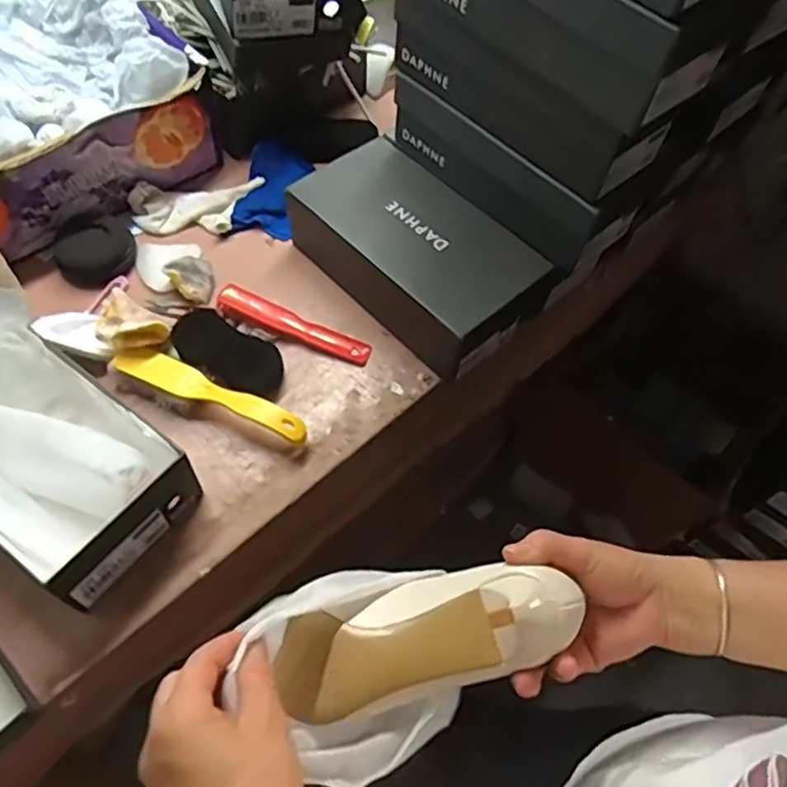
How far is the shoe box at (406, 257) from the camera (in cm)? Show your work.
Opposite edges: (326, 165), (506, 328)
Physical size parallel to the image plane ≈ 29.5 cm
Size in the image = √((506 - 326)² + (328 - 165)²) = 243 px
Focal length ≈ 650 px
Distance = focal length × physical size / size in the image = 650 × 29.5 / 243 = 78.9 cm
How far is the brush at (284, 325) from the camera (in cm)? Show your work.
Opposite edges: (218, 294), (367, 361)
Physical size parallel to the image plane ≈ 19.4 cm
Size in the image = √((367 - 218)² + (361 - 294)²) = 163 px
Distance = focal length × physical size / size in the image = 650 × 19.4 / 163 = 77.4 cm
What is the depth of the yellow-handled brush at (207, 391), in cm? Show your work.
Opposite edges: (119, 353), (307, 437)
Physical size parallel to the image plane ≈ 22.3 cm
Size in the image = √((307 - 119)² + (437 - 353)²) = 206 px
Distance = focal length × physical size / size in the image = 650 × 22.3 / 206 = 70.4 cm
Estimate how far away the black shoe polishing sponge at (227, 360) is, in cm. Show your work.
Opposite edges: (175, 324), (282, 385)
Physical size parallel to the image plane ≈ 13.9 cm
Size in the image = √((282 - 175)² + (385 - 324)²) = 123 px
Distance = focal length × physical size / size in the image = 650 × 13.9 / 123 = 73.5 cm
